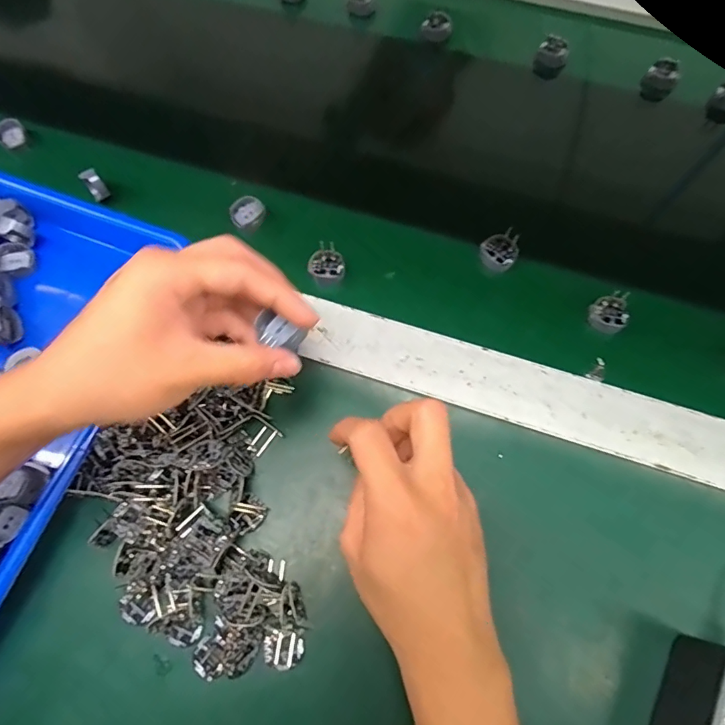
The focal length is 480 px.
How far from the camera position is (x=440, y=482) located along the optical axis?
9.21 inches

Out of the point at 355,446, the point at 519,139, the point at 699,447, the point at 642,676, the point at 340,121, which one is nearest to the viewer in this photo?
the point at 355,446

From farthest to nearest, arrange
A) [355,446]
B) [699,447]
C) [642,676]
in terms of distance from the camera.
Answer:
[699,447]
[642,676]
[355,446]

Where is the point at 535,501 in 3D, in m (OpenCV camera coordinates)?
(0.119, 0.096, 0.329)

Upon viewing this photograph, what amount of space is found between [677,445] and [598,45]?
2.015 ft

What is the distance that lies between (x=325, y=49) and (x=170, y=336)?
837 millimetres

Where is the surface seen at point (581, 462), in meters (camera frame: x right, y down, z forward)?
(0.151, 0.069, 0.329)

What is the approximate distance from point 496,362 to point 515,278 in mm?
85

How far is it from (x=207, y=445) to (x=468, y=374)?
18.9 cm

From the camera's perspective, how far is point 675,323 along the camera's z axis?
368mm

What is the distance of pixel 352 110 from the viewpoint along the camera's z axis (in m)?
0.915

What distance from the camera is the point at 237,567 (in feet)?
0.964

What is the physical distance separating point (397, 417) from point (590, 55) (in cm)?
69.3

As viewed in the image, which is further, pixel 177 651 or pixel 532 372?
pixel 532 372

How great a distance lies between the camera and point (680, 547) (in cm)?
30.4

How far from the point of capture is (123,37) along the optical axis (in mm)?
1067

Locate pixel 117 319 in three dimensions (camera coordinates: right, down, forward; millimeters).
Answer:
(-112, -19, 218)

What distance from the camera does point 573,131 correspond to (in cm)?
72.7

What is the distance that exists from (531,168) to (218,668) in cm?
79.8

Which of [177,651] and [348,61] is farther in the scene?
[348,61]

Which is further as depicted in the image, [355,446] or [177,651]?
[177,651]

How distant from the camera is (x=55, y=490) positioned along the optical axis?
0.298 m

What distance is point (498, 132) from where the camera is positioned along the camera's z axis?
81.2 centimetres
